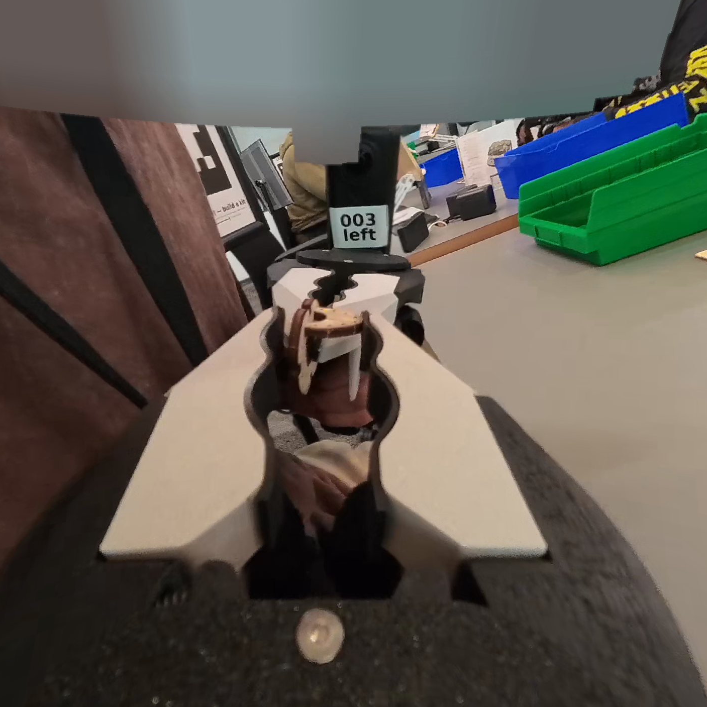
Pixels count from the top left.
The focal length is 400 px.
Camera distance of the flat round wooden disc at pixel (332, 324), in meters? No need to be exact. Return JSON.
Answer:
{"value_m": 0.14}
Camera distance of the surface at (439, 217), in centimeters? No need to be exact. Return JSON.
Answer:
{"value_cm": 117}
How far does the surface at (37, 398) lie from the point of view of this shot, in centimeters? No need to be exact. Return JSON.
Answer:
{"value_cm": 12}
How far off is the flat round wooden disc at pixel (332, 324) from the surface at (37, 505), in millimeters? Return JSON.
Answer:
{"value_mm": 103}
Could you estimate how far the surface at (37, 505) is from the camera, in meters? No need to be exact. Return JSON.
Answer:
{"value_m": 0.11}
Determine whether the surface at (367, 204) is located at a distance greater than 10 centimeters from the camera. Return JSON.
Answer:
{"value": true}
